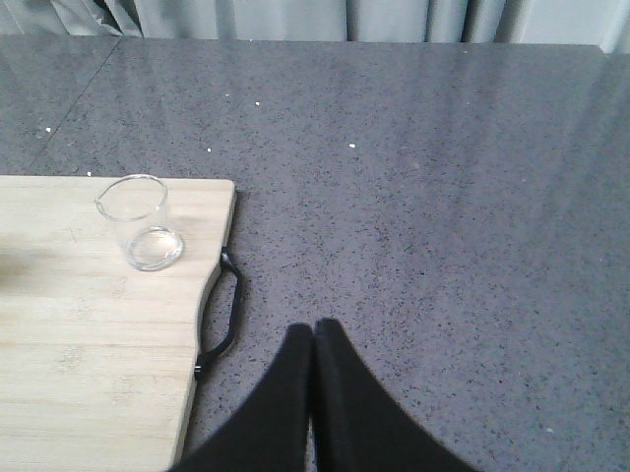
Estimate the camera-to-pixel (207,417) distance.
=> Approximately 311 millimetres.
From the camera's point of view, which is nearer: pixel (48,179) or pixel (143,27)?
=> Pixel (48,179).
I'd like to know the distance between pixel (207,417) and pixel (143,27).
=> Approximately 576 millimetres.
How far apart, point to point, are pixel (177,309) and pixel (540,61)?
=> Approximately 568 millimetres.
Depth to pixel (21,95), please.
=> Approximately 581 millimetres.
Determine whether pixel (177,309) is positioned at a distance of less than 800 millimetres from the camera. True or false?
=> True.
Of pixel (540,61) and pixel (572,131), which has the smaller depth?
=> Pixel (572,131).
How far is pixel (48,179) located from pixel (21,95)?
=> Approximately 205 millimetres.
